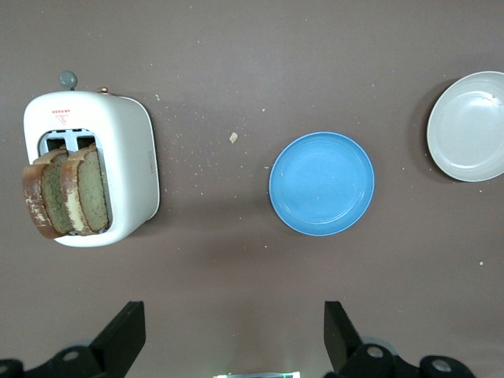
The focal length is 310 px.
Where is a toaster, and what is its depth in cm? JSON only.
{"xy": [72, 118], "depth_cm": 40.5}
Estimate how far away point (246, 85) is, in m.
0.553
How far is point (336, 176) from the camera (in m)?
0.587
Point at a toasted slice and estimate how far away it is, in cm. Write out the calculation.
Location: (81, 173)
Edges: (76, 152), (90, 234)
Apparent size = sqrt((90 - 76)**2 + (234 - 152)**2) = 83 px
Actual size ~ 10.4 cm
Distance from the camera = focal length * actual size / apparent size = 310 * 10.4 / 83 = 38.8 cm
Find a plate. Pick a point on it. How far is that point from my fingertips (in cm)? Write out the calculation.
Where the fingertips would meet: pixel (235, 307), depth ~ 16.4 cm
Plate: pixel (323, 175), depth ~ 58.6 cm
Forward = object depth - fingertip depth = 58.6 - 16.4 = 42.2 cm
Right of the fingertips ~ 14.2 cm
Down from the fingertips ~ -9.5 cm
Total distance = sqrt(forward**2 + right**2 + down**2) = sqrt(42.2**2 + 14.2**2 + (-9.5)**2) = 45.5 cm
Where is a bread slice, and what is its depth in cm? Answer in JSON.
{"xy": [41, 176], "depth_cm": 35.8}
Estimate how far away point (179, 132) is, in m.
0.569
